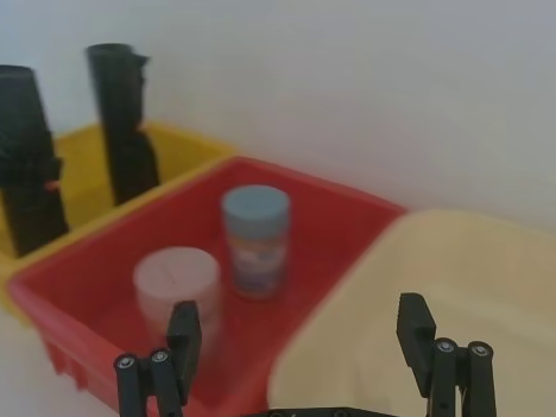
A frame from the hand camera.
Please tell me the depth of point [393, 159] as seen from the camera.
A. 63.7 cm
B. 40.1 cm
B
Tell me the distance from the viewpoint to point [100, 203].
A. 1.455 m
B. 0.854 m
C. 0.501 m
C
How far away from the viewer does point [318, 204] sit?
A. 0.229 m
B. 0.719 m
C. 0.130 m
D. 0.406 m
D
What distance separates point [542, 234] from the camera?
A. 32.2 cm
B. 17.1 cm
A
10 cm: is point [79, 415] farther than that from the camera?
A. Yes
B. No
A
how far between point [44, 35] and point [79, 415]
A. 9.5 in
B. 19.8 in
B
